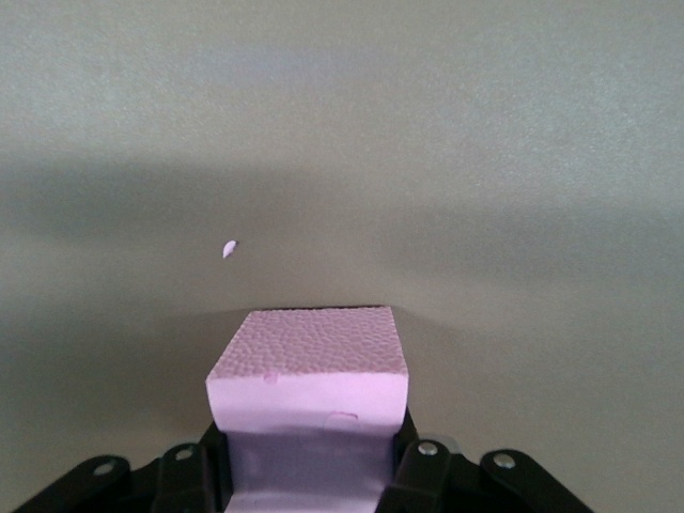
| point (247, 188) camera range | 6.6 inches |
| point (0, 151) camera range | 6.6 inches |
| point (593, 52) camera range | 6.0 inches |
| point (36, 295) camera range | 7.2 inches |
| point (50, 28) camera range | 6.2 inches |
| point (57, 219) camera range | 6.8 inches |
